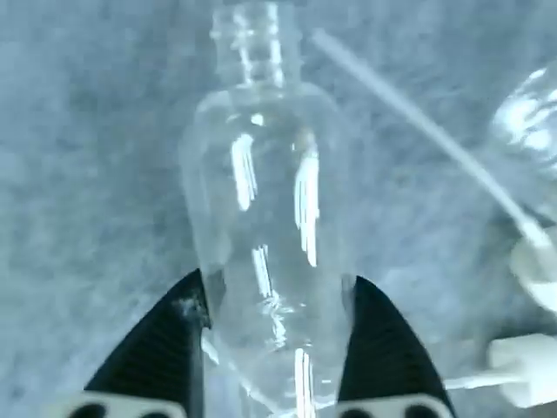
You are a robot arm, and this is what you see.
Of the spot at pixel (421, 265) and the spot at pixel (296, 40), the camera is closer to the spot at pixel (296, 40).
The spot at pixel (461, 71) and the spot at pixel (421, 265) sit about 0.059 m from each other.
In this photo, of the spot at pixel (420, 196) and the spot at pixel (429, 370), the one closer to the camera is the spot at pixel (429, 370).
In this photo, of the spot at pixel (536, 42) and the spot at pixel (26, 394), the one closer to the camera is the spot at pixel (536, 42).
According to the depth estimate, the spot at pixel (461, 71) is 0.106 m from the camera.
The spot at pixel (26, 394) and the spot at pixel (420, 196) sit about 0.147 m from each other.
